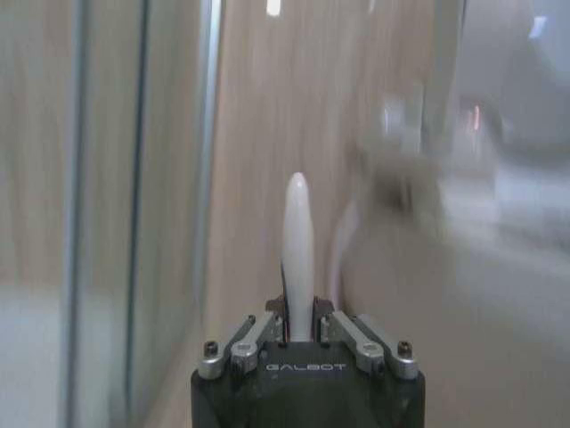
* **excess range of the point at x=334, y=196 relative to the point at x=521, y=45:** 29.1 cm
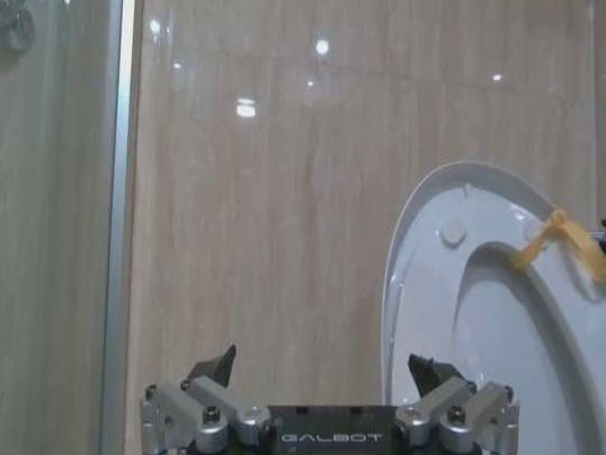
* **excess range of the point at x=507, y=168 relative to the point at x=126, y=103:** 12.0 cm
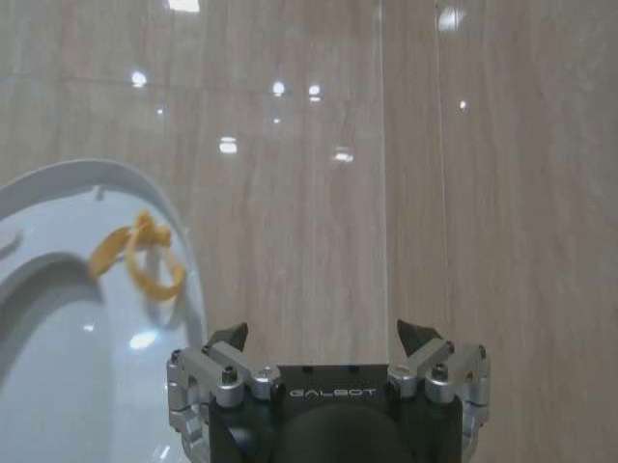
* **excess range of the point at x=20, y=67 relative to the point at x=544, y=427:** 43.7 cm
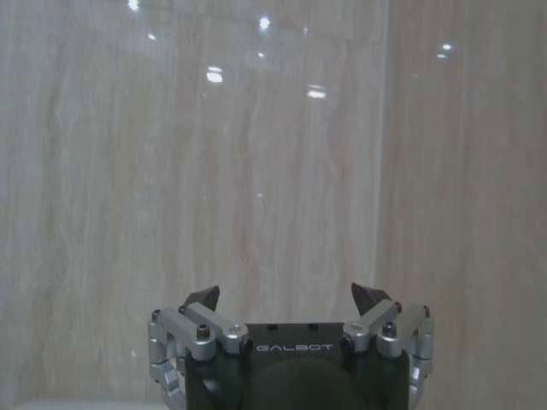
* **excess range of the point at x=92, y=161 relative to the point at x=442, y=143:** 16.0 cm
